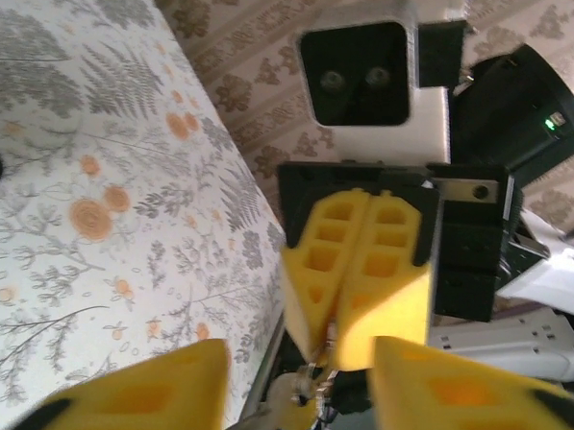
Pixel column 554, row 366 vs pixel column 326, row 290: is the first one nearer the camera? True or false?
false
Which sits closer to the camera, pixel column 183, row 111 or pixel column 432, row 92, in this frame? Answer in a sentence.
Of pixel column 183, row 111 and pixel column 432, row 92, the camera is closer to pixel column 432, row 92.
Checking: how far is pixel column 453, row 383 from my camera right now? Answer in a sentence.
In camera coordinates, pixel column 453, row 383 has a depth of 7.4 centimeters.
